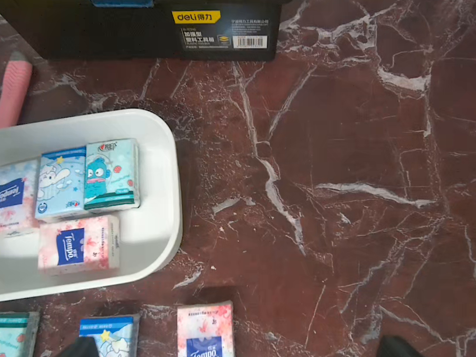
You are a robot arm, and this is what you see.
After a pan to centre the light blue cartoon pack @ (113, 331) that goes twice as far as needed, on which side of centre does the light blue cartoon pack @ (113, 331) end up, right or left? Right.
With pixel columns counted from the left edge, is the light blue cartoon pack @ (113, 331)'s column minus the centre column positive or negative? Negative.
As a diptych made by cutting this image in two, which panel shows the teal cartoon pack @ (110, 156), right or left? Left.
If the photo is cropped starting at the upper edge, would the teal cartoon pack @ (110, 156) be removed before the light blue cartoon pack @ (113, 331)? Yes.
